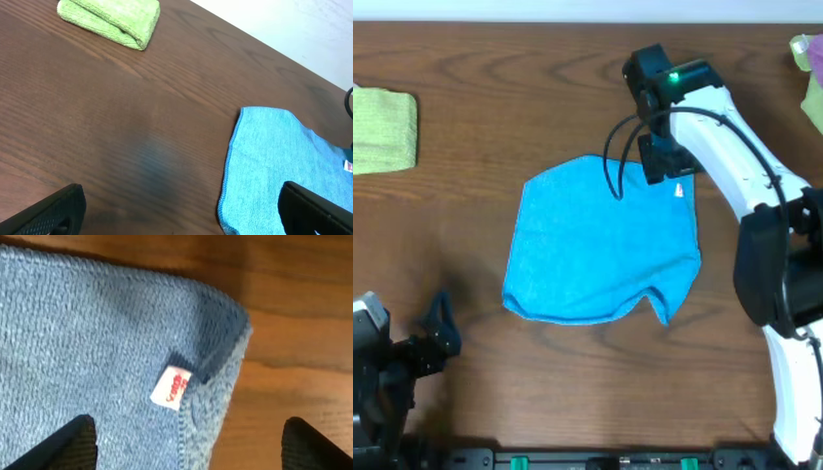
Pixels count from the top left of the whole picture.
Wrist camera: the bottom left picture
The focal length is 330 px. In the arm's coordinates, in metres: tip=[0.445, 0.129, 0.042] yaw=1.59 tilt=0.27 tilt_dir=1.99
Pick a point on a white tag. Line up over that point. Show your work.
White tag: pixel (171, 386)
Where the gripper would land: (157, 365)
Offset right in the image: about 0.006 m
Offset up in the image: about -0.010 m
Image right, in the arm's axes = (cos(yaw), sin(yaw)) = (cos(1.59), sin(1.59)) = (-0.019, 1.000)
Image up, in the arm's axes = (-sin(yaw), cos(yaw)) = (-1.000, -0.019)
Move = offset right * image right + offset up * image up = 0.006 * (-0.019, 1.000) + (-0.010) * (-1.000, -0.019) = (0.010, 0.006) m
New position = tip + move = (0.445, 0.129) + (0.010, 0.006) = (0.455, 0.135) m
Distance to move = sqrt(0.010^2 + 0.006^2) = 0.012 m
Already lined up (within 0.02 m)? 0.012 < 0.02, so yes
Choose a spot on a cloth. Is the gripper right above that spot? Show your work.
Cloth: pixel (16, 321)
Where the gripper would land: (157, 365)
Offset right in the image: about -0.052 m
Offset up in the image: about 0.023 m
Image right, in the arm's axes = (cos(yaw), sin(yaw)) = (cos(1.59), sin(1.59)) = (-0.019, 1.000)
Image up, in the arm's axes = (-sin(yaw), cos(yaw)) = (-1.000, -0.019)
Move = offset right * image right + offset up * image up = -0.052 * (-0.019, 1.000) + 0.023 * (-1.000, -0.019) = (-0.022, -0.052) m
New position = tip + move = (0.445, 0.129) + (-0.022, -0.052) = (0.423, 0.077) m
Distance to move = sqrt((-0.022)^2 + (-0.052)^2) = 0.056 m
Lined up (within 0.02 m)? 0.056 >= 0.02, so no
